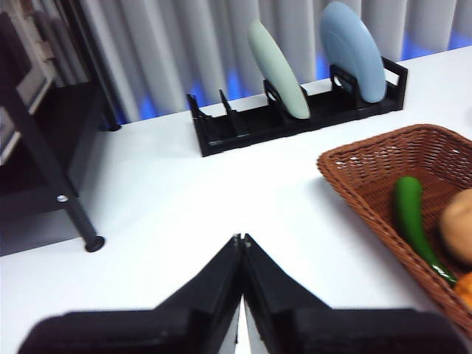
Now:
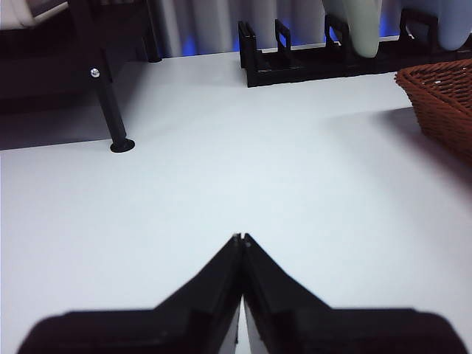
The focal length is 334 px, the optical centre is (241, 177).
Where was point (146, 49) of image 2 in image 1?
[106, 121]
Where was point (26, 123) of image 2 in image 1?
[2, 222]
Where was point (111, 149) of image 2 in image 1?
[85, 249]
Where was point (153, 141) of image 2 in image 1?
[121, 234]
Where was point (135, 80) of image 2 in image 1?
[98, 155]
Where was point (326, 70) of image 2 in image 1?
[269, 133]
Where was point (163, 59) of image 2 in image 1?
[123, 125]
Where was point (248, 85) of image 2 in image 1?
[202, 155]
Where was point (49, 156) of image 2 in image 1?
[29, 262]
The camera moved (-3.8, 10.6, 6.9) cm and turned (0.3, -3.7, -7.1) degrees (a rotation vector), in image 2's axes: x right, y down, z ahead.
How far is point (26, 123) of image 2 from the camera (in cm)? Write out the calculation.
In image 1: (2, 222)
Lens distortion: small
Without the rotation = (2, 222) rotated by (-0.3, 3.7, 7.1) degrees = (29, 194)
Disparity in y = 194 − 123 = 71 px
Pixels from centre = 194 − 177 = 17 px
Depth = (focal length × move down − pixels from centre × move ahead) / disparity = (334 × 10.6 − 17 × 6.9) / 71 = (3540.4 − 117.3) / 71 = 3423.1 / 71 = 48.2 cm
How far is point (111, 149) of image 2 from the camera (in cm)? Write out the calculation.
In image 1: (85, 249)
Lens distortion: small
Without the rotation = (85, 249) rotated by (-0.3, 3.7, 7.1) degrees = (103, 231)
Disparity in y = 231 − 149 = 82 px
Pixels from centre = 231 − 177 = 54 px
Depth = (focal length × move down − pixels from centre × move ahead) / disparity = (334 × 10.6 − 54 × 6.9) / 82 = (3540.4 − 372.6) / 82 = 3167.8 / 82 = 38.6 cm
